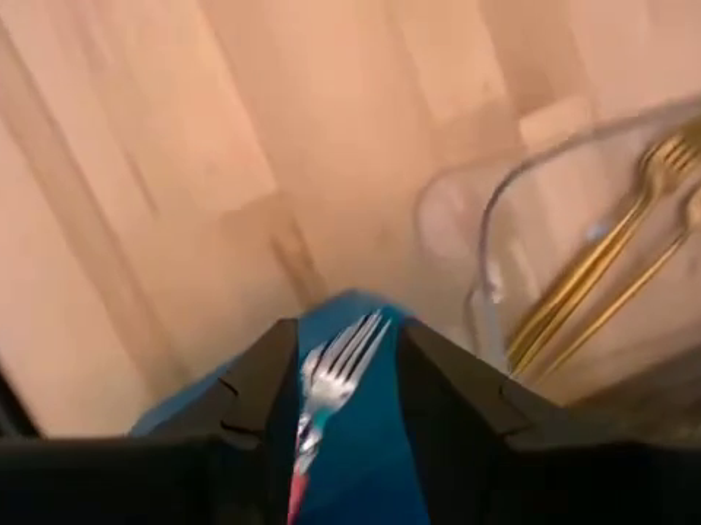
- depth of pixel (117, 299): 26 centimetres
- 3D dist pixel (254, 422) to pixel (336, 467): 26 centimetres
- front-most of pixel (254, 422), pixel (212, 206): pixel (254, 422)
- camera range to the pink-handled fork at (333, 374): 28 centimetres
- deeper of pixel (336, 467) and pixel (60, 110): pixel (336, 467)
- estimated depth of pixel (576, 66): 28 centimetres
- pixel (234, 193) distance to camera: 26 centimetres
